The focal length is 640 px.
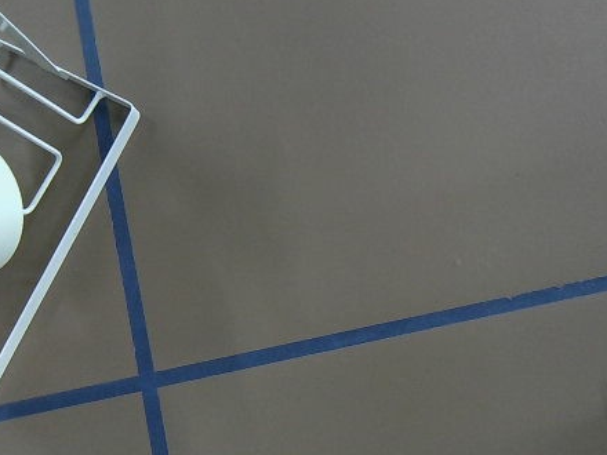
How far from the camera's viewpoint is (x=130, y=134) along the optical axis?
0.431 metres

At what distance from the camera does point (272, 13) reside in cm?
43.9

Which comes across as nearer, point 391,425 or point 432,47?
point 391,425

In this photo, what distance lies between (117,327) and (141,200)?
82 mm

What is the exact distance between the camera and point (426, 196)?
0.414 metres

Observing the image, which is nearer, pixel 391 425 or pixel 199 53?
pixel 391 425

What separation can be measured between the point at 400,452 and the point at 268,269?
14.2 cm

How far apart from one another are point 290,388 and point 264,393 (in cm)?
1.7

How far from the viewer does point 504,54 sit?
42.6 centimetres

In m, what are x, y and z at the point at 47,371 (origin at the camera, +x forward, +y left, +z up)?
(0.408, 0.160, -0.090)

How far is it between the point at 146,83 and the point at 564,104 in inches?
10.86

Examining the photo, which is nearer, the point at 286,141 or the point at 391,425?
the point at 391,425

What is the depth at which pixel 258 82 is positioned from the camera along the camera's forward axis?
432mm

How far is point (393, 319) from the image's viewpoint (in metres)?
0.403

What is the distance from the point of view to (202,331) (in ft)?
1.337

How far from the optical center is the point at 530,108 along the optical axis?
41.9 cm

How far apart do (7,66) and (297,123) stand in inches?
7.65

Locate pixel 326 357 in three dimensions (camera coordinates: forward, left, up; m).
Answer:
(0.400, -0.014, -0.082)

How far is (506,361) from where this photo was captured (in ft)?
1.290

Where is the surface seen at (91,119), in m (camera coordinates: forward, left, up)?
(0.433, 0.138, 0.070)

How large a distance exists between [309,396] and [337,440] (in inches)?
1.26
